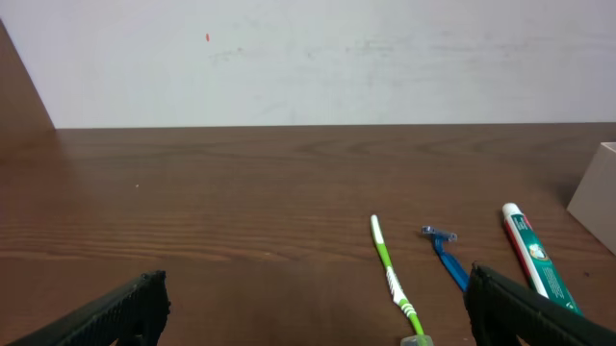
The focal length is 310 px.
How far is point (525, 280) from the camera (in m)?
0.292
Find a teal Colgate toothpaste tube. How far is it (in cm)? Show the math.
Pixel: (546, 282)
Opposite edges: (524, 270), (548, 257)
Apparent size = √((548 − 524)² + (270 − 257)²) = 27 px
Actual size ≈ 2.6 cm
Distance from the camera = focal length × actual size ÷ apparent size = 310 × 2.6 ÷ 27 = 29.9 cm
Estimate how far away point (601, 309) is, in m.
0.263
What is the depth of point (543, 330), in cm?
6.4
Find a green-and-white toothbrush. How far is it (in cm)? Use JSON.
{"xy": [381, 248], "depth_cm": 32.0}
